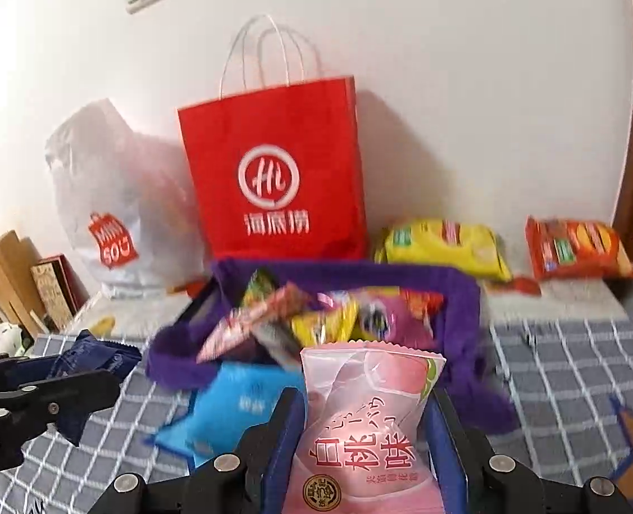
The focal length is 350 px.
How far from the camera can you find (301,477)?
91 mm

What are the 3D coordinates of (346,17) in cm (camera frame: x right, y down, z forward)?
(2.8, -34.6, 40.8)

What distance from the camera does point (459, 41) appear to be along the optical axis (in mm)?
393

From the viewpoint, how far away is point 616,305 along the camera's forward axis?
352 mm

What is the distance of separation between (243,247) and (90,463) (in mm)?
354

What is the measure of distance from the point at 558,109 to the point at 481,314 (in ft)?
1.149

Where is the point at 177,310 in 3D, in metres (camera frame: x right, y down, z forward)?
(-0.206, 0.072, 0.478)

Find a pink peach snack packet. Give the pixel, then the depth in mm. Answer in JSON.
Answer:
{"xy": [367, 432], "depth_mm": 97}

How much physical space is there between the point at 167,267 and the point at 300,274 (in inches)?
8.51

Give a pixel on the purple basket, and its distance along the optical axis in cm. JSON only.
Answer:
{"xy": [462, 309], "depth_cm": 34.5}

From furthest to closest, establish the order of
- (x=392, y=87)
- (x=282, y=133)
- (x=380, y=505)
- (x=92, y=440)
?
(x=392, y=87) > (x=282, y=133) > (x=92, y=440) > (x=380, y=505)

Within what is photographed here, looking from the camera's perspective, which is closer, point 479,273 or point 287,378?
point 287,378

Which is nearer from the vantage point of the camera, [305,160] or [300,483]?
[300,483]

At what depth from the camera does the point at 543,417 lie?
0.235 meters

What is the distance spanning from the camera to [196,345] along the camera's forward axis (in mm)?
393

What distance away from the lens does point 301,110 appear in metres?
0.387

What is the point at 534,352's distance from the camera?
303 millimetres

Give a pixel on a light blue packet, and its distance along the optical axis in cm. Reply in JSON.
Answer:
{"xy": [234, 409], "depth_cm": 24.1}

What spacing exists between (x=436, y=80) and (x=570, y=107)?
0.715 feet

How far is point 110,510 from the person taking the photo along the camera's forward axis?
52mm
